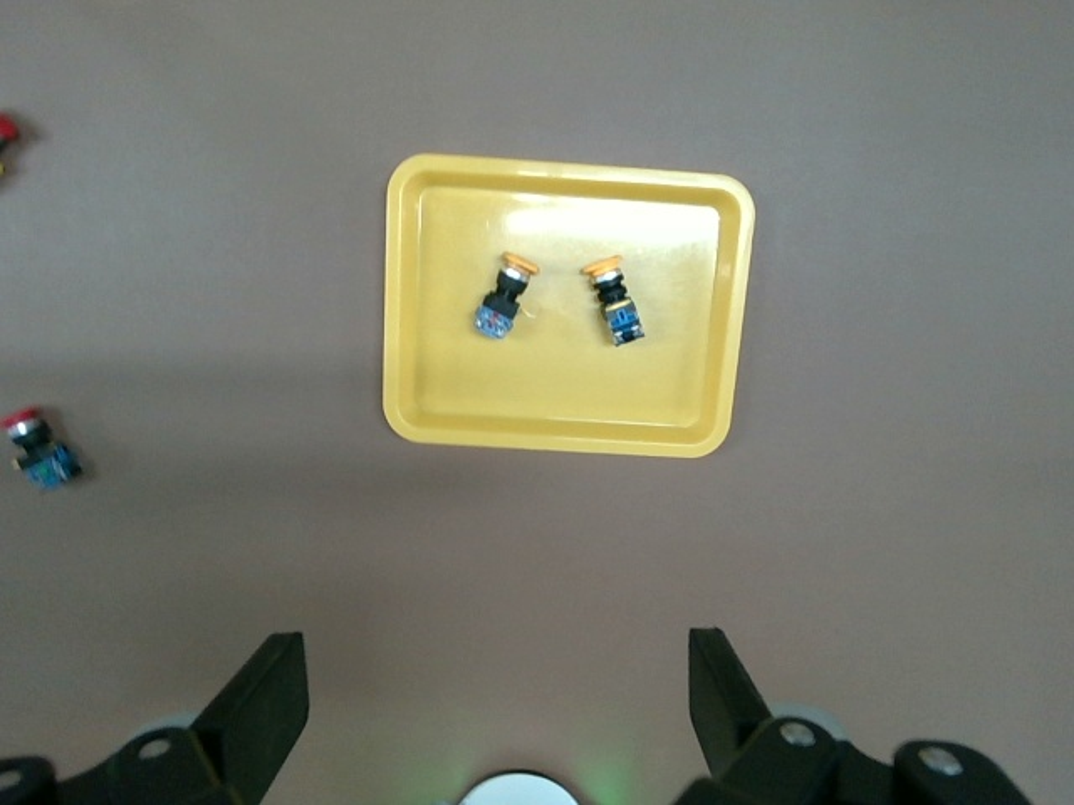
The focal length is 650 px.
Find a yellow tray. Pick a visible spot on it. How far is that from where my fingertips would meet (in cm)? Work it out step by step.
Where the fingertips would meet: at (498, 641), depth ≈ 16.4 cm
Yellow tray: at (573, 393), depth ≈ 64.6 cm
Forward = object depth - fingertip depth = 64.6 - 16.4 = 48.2 cm
Right of the fingertips ≈ 4.3 cm
Down from the fingertips ≈ -7.2 cm
Straight-line distance = √(forward² + right² + down²) = √(48.2² + 4.3² + (-7.2)²) = 48.9 cm
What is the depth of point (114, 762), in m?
0.101
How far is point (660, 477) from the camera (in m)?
0.659
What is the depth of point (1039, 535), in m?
0.669
